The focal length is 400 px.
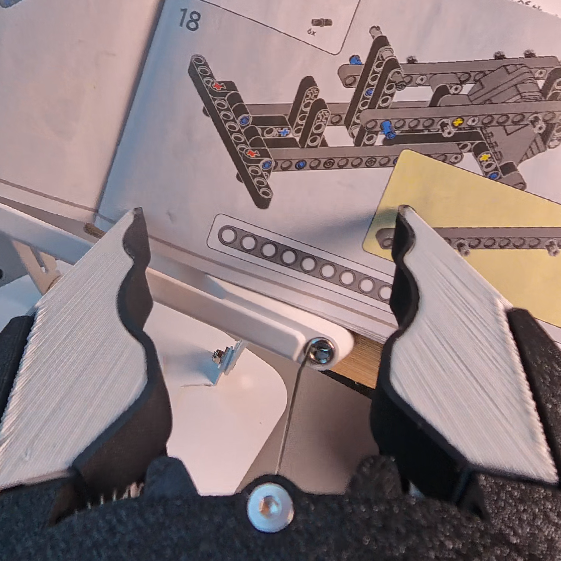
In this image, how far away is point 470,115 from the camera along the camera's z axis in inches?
5.24

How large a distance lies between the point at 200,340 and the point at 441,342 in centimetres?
26.9

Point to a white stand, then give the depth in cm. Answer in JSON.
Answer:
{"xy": [247, 327], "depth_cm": 14.7}

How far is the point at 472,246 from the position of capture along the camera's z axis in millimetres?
145

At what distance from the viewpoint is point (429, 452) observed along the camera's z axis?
0.226 ft

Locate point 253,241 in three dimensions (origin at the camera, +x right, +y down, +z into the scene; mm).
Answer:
(-10, -15, 144)

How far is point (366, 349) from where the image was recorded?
17.0cm

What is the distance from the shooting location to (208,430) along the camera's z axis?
0.29m

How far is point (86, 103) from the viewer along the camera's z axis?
136 millimetres

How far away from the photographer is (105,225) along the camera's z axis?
0.15 metres

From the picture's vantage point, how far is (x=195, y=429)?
28.3 cm

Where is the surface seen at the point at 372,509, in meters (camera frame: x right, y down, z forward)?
(0.012, 0.029, 0.054)
